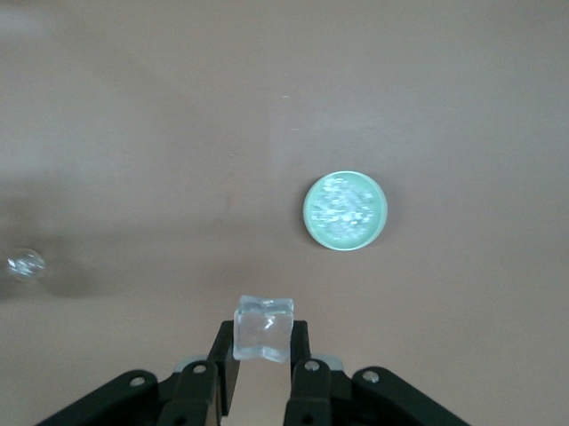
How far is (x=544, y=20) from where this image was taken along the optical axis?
0.583 metres

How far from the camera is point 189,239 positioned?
643 mm

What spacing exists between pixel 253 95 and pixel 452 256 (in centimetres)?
46.9

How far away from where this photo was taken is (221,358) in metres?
0.125

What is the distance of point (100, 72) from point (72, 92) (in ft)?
0.212

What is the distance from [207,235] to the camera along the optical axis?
641 mm

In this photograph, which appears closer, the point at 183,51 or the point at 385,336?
the point at 183,51

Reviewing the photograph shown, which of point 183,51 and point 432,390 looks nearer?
point 183,51

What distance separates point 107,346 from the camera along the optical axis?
0.673 metres

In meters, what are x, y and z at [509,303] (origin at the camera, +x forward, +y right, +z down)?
(0.646, 0.423, 0.170)

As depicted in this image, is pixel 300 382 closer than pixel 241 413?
Yes

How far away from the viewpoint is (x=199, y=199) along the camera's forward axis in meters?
0.633

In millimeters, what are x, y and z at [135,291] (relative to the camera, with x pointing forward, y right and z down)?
(657, -290, 148)

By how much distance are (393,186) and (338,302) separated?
0.239 m

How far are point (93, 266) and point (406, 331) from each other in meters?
0.612

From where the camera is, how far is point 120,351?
2.208ft

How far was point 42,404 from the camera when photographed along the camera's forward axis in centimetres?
69.1

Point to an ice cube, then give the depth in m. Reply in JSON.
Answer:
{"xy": [264, 329], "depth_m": 0.142}
